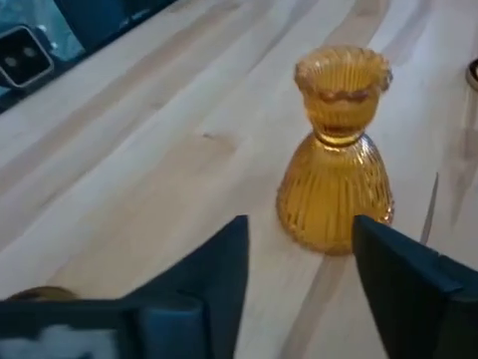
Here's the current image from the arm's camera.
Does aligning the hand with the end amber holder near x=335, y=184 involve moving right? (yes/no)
yes

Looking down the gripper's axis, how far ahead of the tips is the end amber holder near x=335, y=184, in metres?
0.049 m

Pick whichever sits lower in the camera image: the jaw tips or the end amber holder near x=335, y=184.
the jaw tips

